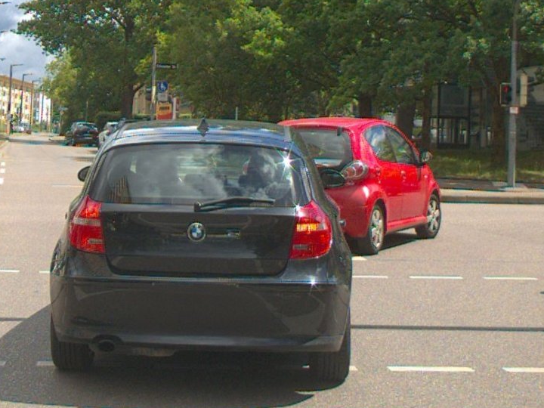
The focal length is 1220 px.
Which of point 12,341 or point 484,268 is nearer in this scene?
point 12,341

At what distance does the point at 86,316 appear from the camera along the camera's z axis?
6407 millimetres

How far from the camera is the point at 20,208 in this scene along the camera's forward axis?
62.5 ft

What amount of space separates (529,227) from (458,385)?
1067 cm

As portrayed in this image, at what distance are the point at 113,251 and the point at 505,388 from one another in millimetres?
2375

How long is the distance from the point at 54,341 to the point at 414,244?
755 cm

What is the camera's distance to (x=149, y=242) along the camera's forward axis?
20.8 ft

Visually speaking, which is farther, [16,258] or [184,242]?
[16,258]

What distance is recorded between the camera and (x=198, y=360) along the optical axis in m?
6.85

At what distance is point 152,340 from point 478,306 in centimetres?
443

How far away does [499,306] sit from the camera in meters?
9.97

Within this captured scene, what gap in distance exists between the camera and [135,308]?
6337 millimetres

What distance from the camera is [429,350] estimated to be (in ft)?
26.6

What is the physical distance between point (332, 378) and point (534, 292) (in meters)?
4.35

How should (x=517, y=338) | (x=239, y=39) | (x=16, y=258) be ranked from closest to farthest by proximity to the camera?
(x=517, y=338) → (x=16, y=258) → (x=239, y=39)

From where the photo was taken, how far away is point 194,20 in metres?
51.2

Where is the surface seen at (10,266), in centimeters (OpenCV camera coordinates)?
(-250, 58, 1161)

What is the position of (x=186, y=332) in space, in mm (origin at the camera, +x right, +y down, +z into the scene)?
(-444, 626, 6317)

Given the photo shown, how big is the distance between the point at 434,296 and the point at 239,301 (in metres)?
4.38

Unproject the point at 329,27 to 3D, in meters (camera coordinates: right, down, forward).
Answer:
(2.08, -6.16, 44.80)

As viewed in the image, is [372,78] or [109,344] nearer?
[109,344]

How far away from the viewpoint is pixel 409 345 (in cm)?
820

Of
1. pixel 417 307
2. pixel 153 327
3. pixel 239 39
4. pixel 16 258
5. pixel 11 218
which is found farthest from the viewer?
pixel 239 39
